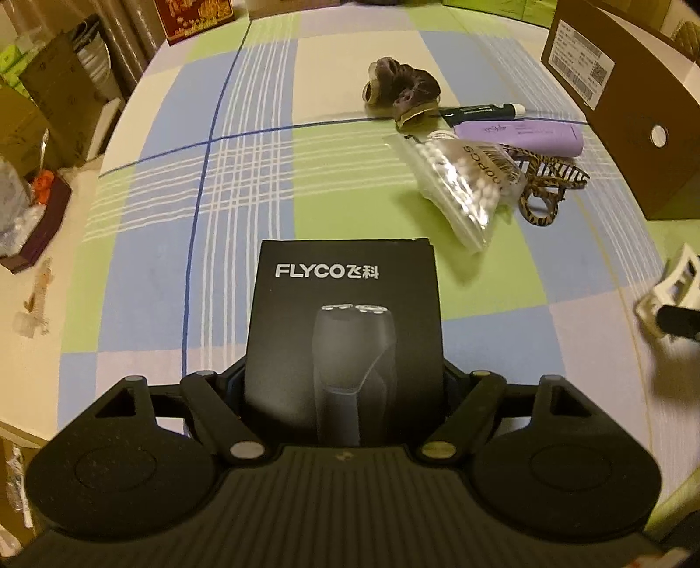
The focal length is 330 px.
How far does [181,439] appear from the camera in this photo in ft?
0.191

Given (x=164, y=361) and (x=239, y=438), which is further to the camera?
(x=164, y=361)

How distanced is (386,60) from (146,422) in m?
0.268

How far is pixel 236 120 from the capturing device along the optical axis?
25.1 centimetres

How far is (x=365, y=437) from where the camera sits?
0.347ft

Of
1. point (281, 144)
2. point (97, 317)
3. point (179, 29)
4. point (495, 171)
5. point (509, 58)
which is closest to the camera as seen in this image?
point (495, 171)

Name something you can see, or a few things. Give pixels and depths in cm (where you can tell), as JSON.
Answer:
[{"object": "checked tablecloth", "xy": [183, 244], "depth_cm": 20.4}, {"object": "white clip", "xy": [669, 284]}, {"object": "black FLYCO shaver box", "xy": [344, 315], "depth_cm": 12.4}]

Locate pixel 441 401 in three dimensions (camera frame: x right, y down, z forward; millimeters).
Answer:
(37, 46, 113)

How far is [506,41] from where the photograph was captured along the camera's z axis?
0.303 meters

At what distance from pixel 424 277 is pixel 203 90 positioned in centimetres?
30.2

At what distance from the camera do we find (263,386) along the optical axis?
114 mm

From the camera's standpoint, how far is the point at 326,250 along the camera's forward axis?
0.137m

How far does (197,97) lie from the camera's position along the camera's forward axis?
272 millimetres

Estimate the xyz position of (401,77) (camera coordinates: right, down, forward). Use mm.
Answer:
(45, -157, 217)

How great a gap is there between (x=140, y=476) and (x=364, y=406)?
0.261 ft

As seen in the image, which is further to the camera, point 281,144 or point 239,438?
point 281,144

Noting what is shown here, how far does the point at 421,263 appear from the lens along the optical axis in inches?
5.32

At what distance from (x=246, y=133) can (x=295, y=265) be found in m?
0.169
